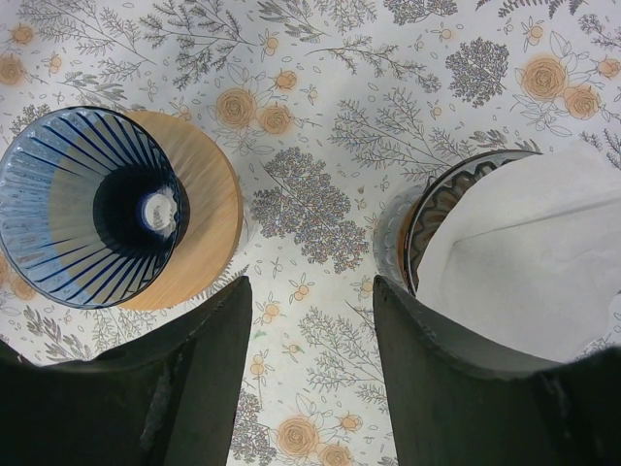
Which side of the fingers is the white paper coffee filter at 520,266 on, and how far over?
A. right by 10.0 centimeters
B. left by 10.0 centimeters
A
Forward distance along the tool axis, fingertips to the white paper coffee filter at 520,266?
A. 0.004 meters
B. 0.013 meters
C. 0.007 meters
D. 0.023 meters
D
